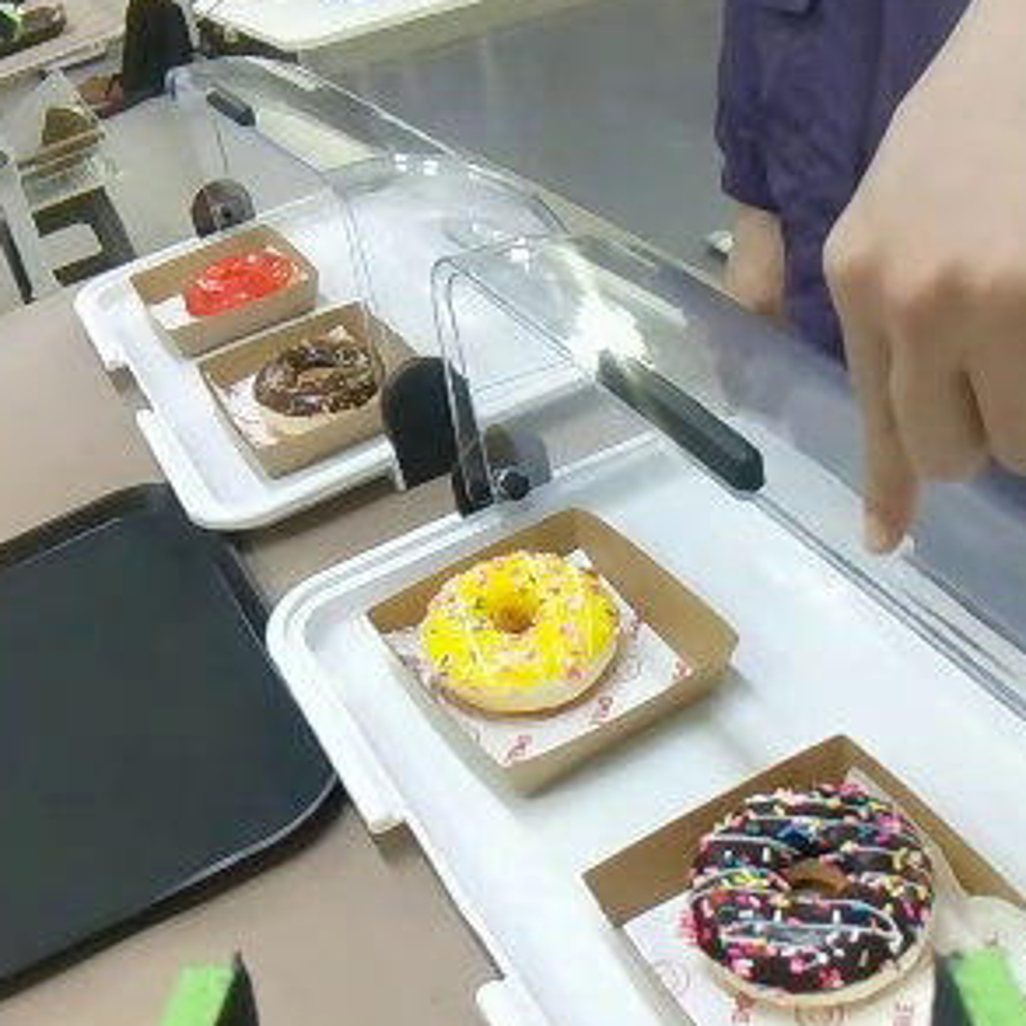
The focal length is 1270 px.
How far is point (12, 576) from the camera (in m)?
0.757
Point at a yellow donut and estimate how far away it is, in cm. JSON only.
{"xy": [523, 628], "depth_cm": 60.9}
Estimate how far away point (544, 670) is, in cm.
56.8
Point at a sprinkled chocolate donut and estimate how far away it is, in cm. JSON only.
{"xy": [810, 884], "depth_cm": 44.9}
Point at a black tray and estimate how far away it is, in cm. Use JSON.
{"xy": [71, 740], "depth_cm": 63.2}
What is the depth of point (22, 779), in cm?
61.6
